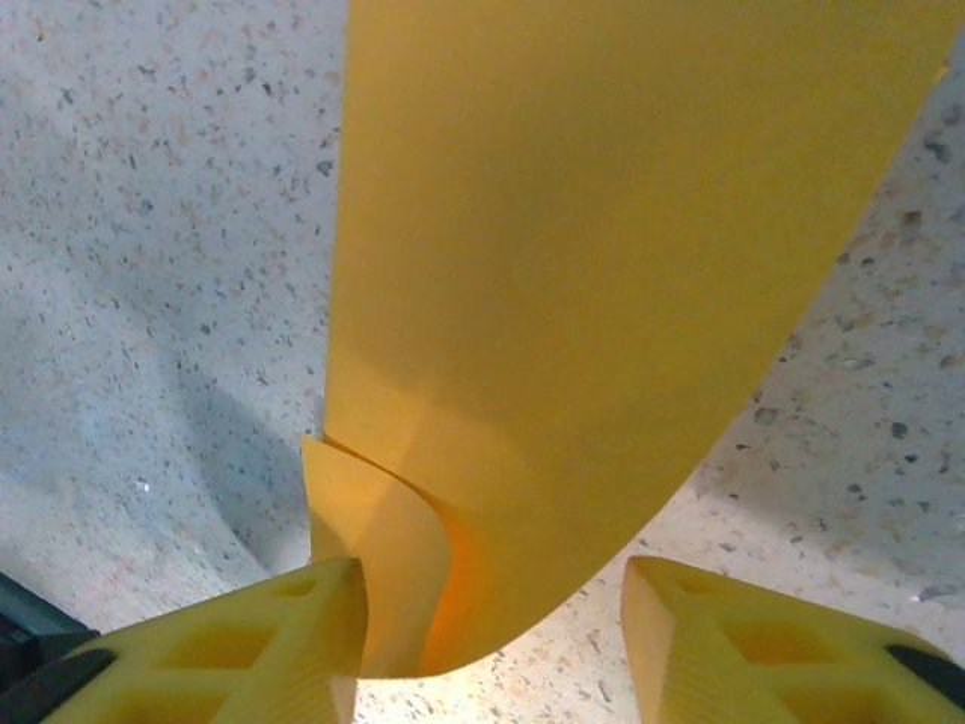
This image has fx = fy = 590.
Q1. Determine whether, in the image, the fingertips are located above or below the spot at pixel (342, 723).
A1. above

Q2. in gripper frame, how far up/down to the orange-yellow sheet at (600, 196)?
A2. up by 2.2in

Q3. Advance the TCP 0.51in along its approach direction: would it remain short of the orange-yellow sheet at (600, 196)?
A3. yes

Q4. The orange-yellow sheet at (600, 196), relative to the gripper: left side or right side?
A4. right

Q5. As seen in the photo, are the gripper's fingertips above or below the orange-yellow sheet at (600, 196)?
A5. below

